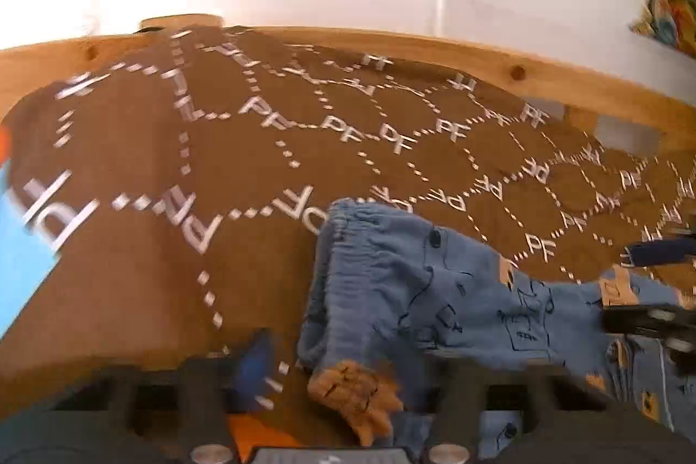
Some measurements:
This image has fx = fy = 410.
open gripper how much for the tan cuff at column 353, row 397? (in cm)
Around 2.4 cm.
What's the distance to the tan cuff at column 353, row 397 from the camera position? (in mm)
Around 149 mm.
